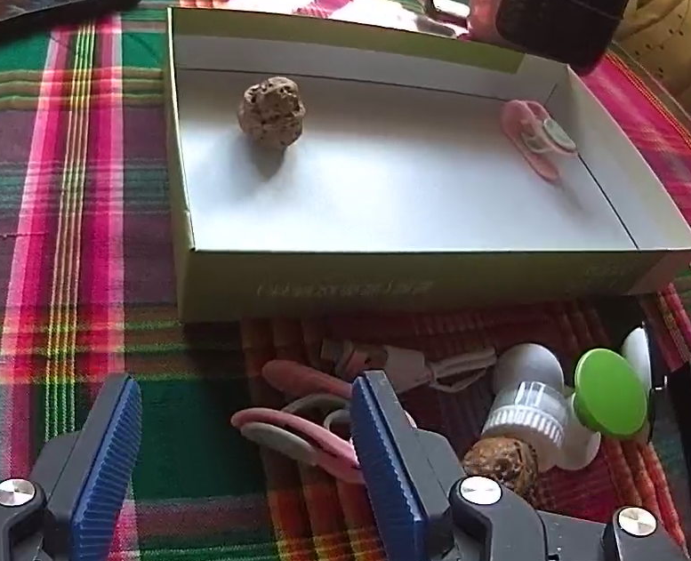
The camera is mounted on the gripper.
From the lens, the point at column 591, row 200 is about 11.1 in away.
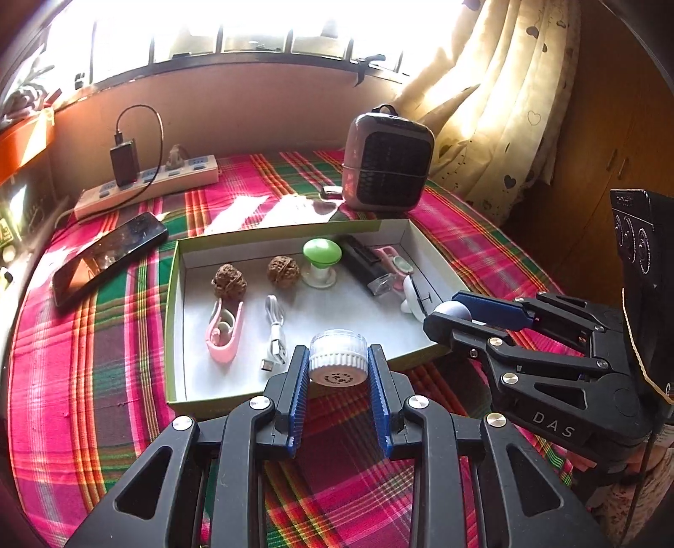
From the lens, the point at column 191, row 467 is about 2.0 in away.
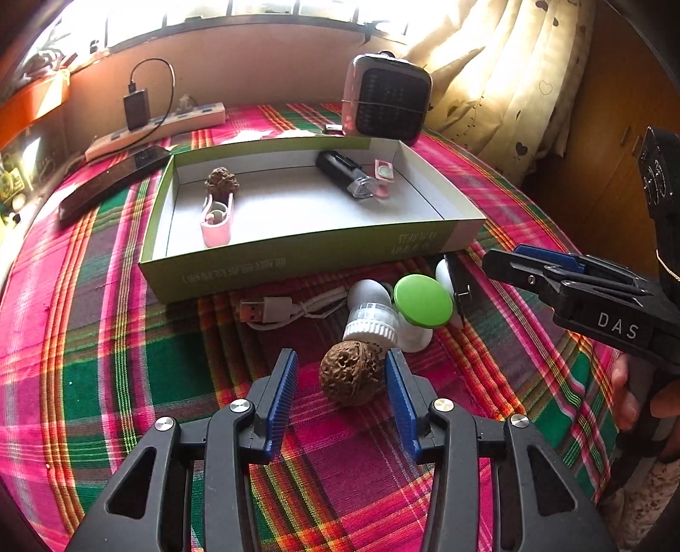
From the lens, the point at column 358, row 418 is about 4.5 in away.
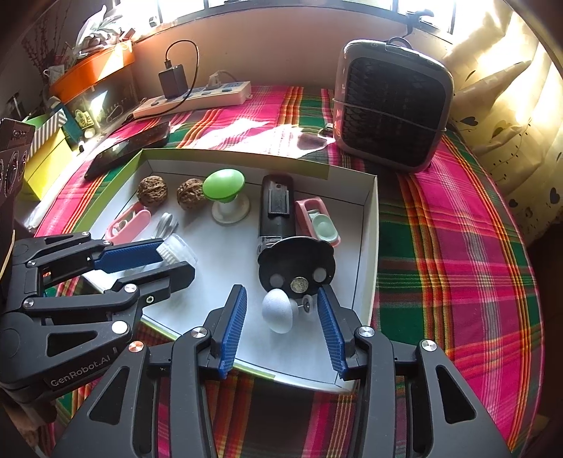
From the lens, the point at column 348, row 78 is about 6.0 in away.
